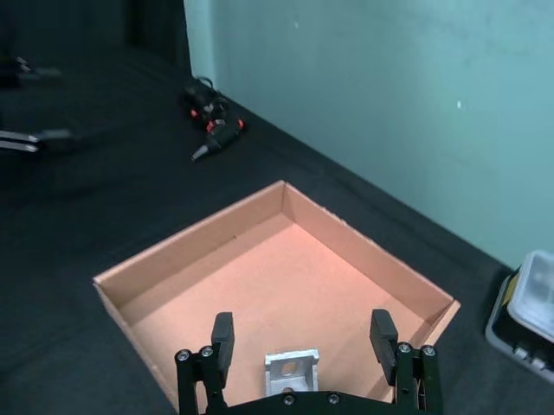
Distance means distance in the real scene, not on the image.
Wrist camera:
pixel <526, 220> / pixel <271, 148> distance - 45 cm
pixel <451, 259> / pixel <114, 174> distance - 39 cm
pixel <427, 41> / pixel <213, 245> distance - 52 cm
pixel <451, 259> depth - 36 cm
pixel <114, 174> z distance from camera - 40 cm
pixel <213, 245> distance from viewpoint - 33 cm
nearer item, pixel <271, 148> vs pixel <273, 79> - Pixel <271, 148>
